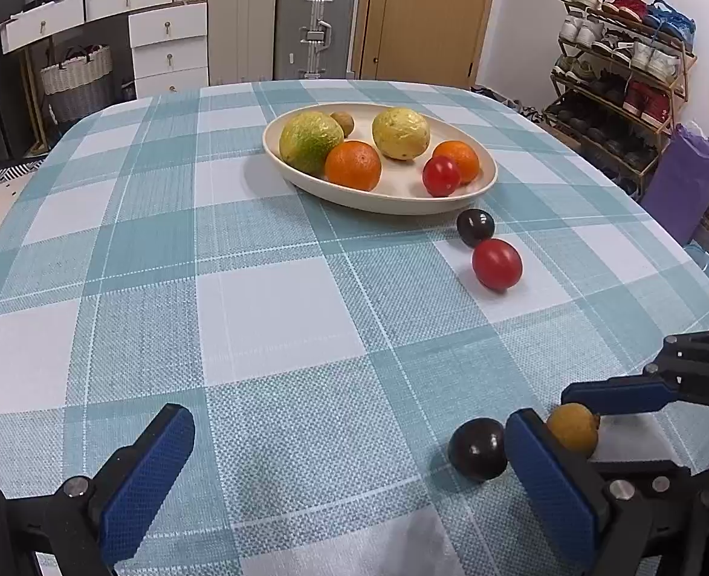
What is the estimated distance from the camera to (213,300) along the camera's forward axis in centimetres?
18.6

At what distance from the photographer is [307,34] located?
4.422ft

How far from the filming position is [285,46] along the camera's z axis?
1376 millimetres

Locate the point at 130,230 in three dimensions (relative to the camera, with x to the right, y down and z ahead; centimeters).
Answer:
(-15.4, -4.1, 22.1)

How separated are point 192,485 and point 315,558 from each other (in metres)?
0.05

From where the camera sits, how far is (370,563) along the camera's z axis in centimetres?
10.7

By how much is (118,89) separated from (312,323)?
1.84m

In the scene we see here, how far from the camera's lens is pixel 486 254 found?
205 millimetres

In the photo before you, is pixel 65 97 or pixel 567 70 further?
pixel 567 70

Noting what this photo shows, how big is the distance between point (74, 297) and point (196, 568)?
0.540 feet

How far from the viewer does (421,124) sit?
28.5 centimetres

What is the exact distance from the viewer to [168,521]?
106mm

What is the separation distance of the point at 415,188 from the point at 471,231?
71 mm

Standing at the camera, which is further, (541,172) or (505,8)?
(505,8)

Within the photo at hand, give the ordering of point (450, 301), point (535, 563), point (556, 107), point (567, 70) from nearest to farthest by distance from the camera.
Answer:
point (535, 563), point (450, 301), point (567, 70), point (556, 107)

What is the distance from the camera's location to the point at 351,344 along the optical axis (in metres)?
0.18

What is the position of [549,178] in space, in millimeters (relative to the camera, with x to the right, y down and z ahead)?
(213, -121, 356)

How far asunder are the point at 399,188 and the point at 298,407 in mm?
191

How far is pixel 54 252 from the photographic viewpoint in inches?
7.77

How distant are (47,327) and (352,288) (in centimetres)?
18.0

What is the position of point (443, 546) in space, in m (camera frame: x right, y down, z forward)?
(0.034, 0.098, 0.113)

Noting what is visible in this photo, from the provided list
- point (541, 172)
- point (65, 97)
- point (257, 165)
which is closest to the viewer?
point (257, 165)

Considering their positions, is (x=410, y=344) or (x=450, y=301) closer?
(x=410, y=344)
